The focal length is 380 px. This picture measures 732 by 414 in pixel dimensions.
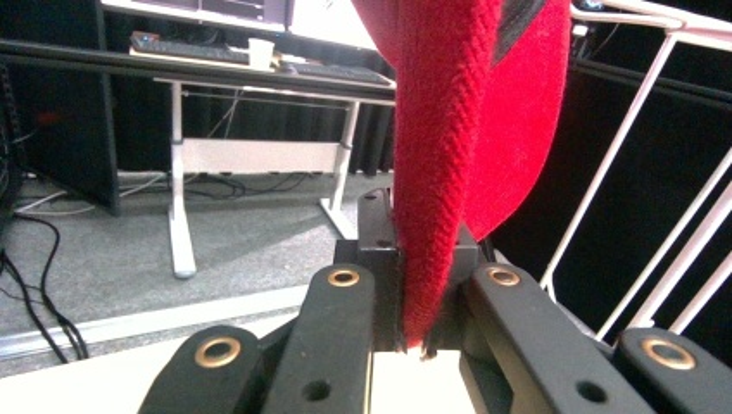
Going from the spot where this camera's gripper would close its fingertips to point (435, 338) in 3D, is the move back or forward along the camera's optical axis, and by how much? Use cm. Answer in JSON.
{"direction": "back", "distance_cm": 2.6}

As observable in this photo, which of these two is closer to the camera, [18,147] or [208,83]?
[208,83]

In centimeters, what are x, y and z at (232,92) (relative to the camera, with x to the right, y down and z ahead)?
(-60.8, -52.3, 169.6)

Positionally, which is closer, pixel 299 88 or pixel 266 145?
pixel 299 88

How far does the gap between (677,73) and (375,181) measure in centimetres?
167.6

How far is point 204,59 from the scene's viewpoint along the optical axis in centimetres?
113.9

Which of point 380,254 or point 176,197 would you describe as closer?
point 380,254

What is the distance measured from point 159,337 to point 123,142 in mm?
1112

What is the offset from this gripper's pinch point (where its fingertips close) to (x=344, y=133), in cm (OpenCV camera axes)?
(-11.3, -35.4, 167.7)

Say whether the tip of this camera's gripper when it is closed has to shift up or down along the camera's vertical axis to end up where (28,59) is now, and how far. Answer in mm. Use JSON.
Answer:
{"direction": "up", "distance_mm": 289}

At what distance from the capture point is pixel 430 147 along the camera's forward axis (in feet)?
0.226

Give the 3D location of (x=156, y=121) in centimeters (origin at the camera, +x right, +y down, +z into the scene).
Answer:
(-101.0, -41.4, 179.3)

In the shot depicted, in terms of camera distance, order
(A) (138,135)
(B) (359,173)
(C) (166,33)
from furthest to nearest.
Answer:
(B) (359,173)
(A) (138,135)
(C) (166,33)

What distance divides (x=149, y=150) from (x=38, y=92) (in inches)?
21.02

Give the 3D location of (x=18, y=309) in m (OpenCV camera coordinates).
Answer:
(-1.027, 0.302, 1.100)

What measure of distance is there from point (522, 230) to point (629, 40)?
30.32 inches

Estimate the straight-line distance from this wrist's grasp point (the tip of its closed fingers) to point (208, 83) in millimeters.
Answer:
942

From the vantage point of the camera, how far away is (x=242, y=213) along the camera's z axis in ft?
5.992

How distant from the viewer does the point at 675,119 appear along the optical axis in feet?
3.620

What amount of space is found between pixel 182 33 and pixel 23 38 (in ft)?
1.772

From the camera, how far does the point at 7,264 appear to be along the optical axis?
123.7 cm

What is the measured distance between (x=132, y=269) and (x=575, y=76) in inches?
68.52

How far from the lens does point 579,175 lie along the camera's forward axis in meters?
1.347

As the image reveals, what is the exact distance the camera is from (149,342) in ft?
3.606

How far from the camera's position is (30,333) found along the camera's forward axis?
1039 millimetres

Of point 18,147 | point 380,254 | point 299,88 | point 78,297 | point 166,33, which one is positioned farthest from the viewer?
point 18,147

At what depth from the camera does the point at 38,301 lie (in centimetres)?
114.2
